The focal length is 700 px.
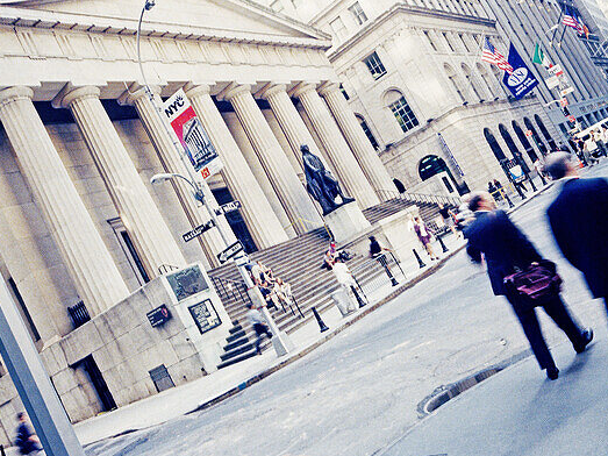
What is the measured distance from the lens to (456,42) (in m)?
56.3

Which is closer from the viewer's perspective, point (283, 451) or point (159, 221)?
point (283, 451)

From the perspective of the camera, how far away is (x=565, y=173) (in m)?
5.00

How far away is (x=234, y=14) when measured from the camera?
3914 centimetres

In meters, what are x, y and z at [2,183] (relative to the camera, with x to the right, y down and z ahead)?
(-12.42, -1.85, 28.59)

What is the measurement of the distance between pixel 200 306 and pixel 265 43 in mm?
23281

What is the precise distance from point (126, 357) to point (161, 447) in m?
11.0

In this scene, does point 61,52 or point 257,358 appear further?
point 61,52

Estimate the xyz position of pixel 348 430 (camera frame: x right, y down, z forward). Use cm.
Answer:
(46, 211, 726)

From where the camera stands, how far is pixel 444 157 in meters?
50.7

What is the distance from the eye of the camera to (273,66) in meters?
39.9

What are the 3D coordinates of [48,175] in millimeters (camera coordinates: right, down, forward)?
(-9581, -1980, 25977)

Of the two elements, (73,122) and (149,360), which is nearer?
(149,360)

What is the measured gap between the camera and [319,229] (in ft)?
113

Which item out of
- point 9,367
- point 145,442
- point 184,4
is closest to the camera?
point 9,367

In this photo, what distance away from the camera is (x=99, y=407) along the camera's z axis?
24084 mm

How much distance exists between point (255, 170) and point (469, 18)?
103 ft

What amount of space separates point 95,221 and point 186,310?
491 inches

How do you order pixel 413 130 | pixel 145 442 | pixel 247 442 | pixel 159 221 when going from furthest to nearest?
pixel 413 130 → pixel 159 221 → pixel 145 442 → pixel 247 442

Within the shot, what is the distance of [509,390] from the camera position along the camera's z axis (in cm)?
602

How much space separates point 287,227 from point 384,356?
27222 mm

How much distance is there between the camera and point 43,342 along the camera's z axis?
92.3 ft

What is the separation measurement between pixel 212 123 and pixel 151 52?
432 centimetres
